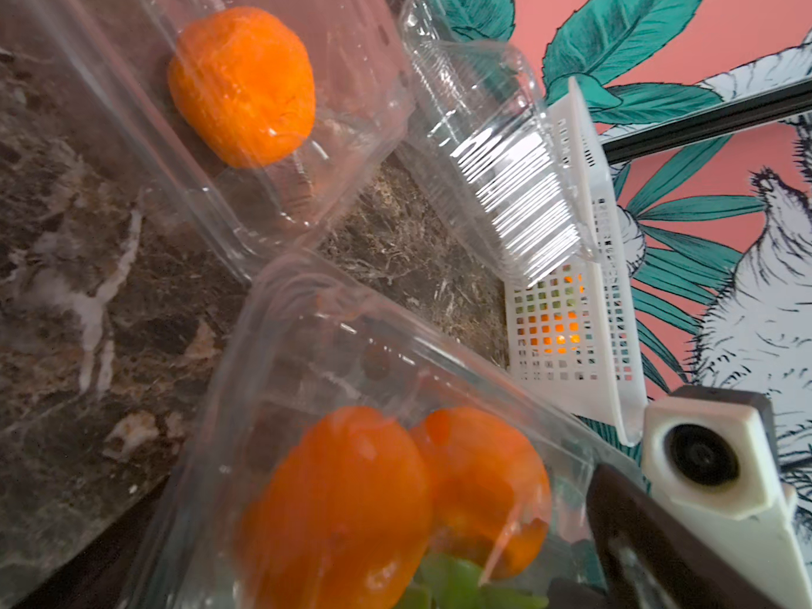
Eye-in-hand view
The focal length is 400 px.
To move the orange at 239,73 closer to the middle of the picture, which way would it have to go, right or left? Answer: right
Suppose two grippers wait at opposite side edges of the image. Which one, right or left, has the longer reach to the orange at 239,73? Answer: right
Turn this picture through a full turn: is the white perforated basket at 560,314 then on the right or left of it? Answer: right
